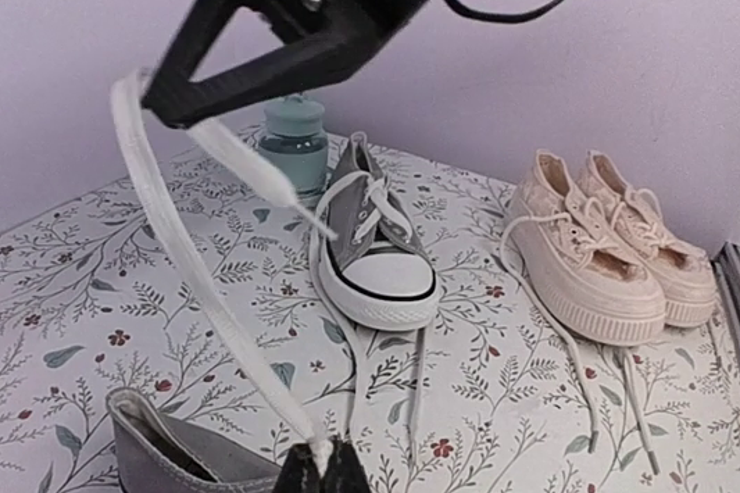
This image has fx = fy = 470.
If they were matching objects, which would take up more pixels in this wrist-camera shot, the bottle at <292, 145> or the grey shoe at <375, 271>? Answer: The grey shoe.
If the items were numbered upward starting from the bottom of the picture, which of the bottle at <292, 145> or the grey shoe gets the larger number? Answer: The bottle.
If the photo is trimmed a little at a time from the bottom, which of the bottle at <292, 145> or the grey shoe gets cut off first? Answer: The grey shoe.
